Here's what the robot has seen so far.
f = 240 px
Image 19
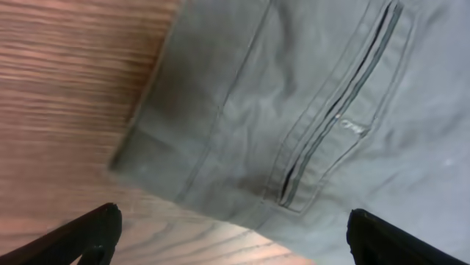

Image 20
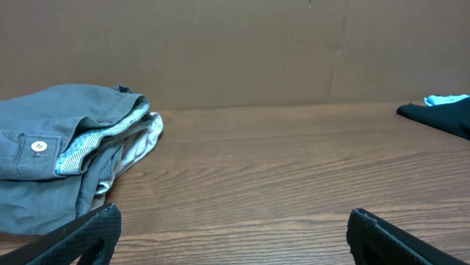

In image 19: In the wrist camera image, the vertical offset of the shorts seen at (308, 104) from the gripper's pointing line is 1 in up.
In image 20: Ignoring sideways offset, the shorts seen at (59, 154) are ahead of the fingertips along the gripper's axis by 7 in.
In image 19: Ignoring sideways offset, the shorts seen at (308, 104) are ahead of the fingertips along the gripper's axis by 3 in.
